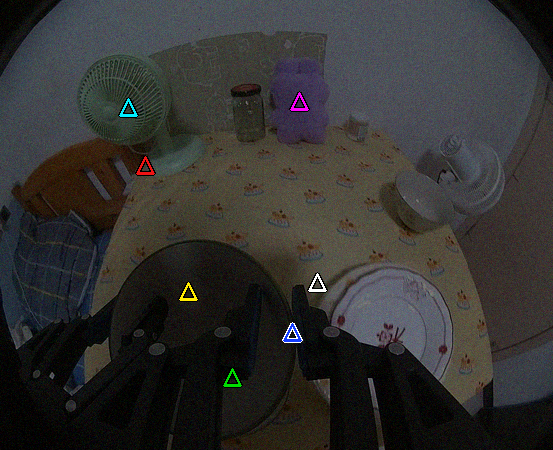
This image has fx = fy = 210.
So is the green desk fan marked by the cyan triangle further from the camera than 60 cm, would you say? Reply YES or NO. NO.
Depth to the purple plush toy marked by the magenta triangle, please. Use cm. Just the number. 40.4
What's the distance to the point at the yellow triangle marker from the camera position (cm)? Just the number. 14.4
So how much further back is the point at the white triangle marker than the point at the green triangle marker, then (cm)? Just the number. 22.8
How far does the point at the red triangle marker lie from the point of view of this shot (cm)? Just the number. 47.4
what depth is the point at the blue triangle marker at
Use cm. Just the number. 9.8
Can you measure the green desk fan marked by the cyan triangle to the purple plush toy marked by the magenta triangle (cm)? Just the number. 35.2
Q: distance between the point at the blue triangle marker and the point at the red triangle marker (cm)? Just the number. 57.2
